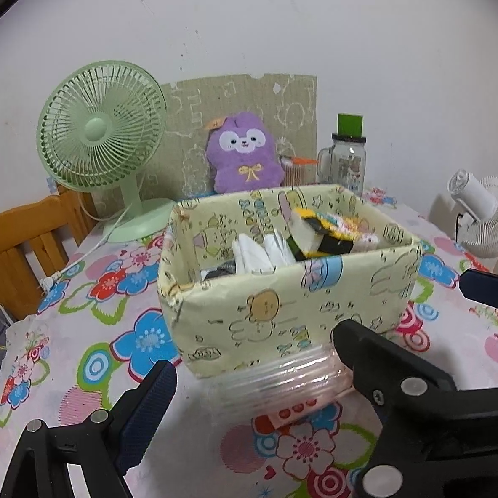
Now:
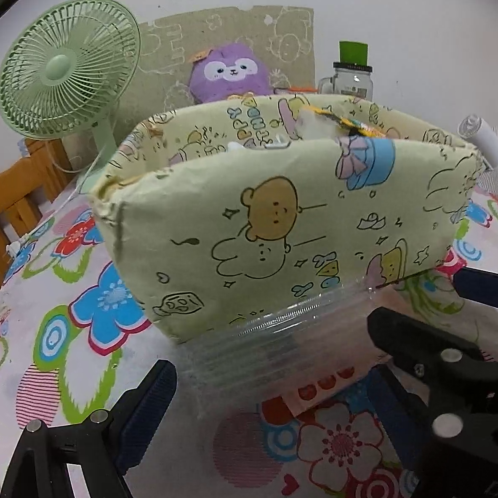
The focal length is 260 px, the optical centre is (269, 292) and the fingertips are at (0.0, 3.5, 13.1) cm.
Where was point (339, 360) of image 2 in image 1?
[306, 394]
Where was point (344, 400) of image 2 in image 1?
[310, 420]
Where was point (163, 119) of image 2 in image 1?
[189, 206]
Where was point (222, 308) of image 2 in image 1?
[232, 357]
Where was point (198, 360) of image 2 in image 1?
[214, 390]
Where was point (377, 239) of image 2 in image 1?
[335, 316]
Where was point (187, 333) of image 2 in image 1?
[208, 372]
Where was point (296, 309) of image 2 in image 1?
[280, 362]
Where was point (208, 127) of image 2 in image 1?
[223, 214]
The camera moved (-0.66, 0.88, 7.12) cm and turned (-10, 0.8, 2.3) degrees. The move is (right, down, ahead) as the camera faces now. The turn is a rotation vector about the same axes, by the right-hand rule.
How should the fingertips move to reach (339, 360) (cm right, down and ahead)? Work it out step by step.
Match in image 1: (306, 394)
Lens distortion: small
Without the rotation = (306, 394) rotated by (10, -0.8, -2.3) degrees = (304, 343)
Shift in x = 304 - 339 = -35 px
Pixels from centre = 304 - 269 = 35 px
Depth = (focal length * move right - pixels from centre * move ahead) / shift = (260 * (-0.66) - 35 * 7.12) / (-35) = (-171.6 - 249.2) / (-35) = -420.8 / (-35) = 12.0 cm
Right of the camera: about 3.4 cm
Down from the camera: about 3.3 cm
From the fingertips = (right, down, depth) - fingertips = (3.4, 3.3, 12.0) - (0.0, 3.5, 13.1) = (3.4, -0.2, -1.1) cm
Is that point where the fingertips would close? maybe
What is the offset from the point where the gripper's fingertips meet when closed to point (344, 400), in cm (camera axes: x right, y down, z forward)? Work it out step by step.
Match in image 1: (310, 420)
Lens distortion: large, but it mostly cancels out here
Without the rotation = (310, 420) rotated by (10, -0.8, -2.3) degrees = (308, 366)
Shift in x = 308 - 344 = -36 px
Pixels from centre = 308 - 269 = 39 px
Depth = (focal length * move right - pixels from centre * move ahead) / shift = (260 * (-0.66) - 39 * 7.12) / (-36) = (-171.6 - 277.68) / (-36) = -449.28 / (-36) = 12.5 cm
Right of the camera: about 4.0 cm
Down from the camera: about 5.7 cm
From the fingertips = (right, down, depth) - fingertips = (4.0, 5.7, 12.5) - (0.0, 3.5, 13.1) = (4.0, 2.2, -0.6) cm
Is that point where the fingertips would close? no
